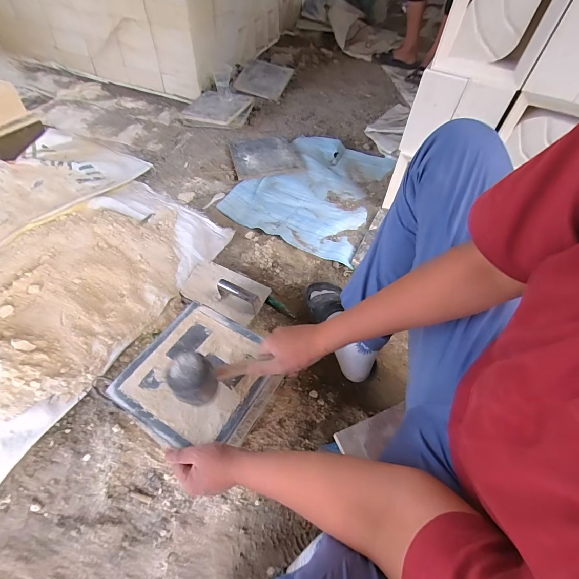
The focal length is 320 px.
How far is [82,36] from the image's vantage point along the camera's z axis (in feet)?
4.66

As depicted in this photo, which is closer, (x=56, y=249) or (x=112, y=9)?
(x=56, y=249)

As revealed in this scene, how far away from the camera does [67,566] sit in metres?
0.52

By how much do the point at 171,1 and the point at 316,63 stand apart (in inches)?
35.82

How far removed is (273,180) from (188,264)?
468 millimetres

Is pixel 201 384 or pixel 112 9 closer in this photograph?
pixel 201 384

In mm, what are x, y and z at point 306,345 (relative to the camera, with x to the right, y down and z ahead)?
(26, 85, 485)

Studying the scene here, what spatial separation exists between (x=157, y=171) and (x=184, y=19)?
0.60m

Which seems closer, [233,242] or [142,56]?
[233,242]

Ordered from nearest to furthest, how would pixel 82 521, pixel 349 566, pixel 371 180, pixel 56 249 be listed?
1. pixel 349 566
2. pixel 82 521
3. pixel 56 249
4. pixel 371 180

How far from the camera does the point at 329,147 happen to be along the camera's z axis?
4.205 ft

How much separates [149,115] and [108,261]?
0.89 meters

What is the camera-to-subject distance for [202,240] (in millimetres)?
953

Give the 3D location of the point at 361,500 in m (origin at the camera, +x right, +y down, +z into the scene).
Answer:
(0.069, 0.201, 0.303)

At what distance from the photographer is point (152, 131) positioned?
1326 millimetres

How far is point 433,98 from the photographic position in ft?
2.66

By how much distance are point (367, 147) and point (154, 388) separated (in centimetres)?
122.2

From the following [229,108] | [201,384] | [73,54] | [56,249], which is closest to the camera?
[201,384]

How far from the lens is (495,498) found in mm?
216

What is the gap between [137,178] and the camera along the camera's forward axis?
1107 millimetres

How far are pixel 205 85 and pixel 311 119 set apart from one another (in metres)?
0.50

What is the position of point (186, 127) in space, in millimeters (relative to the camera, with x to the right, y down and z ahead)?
(-439, -689, 1350)

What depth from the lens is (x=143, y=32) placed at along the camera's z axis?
129.1 cm
